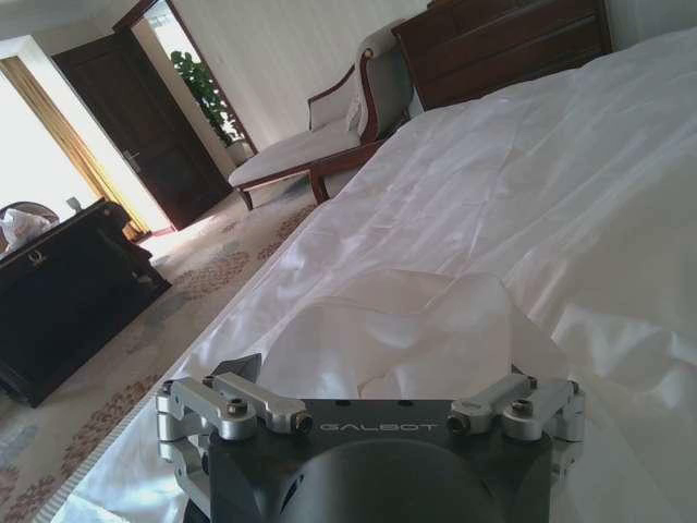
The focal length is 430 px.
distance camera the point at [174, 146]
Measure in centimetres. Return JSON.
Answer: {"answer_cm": 464.4}
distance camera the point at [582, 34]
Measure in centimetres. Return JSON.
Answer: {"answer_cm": 232.2}
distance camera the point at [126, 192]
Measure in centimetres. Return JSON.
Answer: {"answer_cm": 463.6}
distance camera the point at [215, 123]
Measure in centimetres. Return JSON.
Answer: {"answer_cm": 511.0}
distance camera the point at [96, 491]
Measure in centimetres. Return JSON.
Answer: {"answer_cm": 56.3}
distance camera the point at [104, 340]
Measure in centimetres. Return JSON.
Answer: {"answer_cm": 287.3}
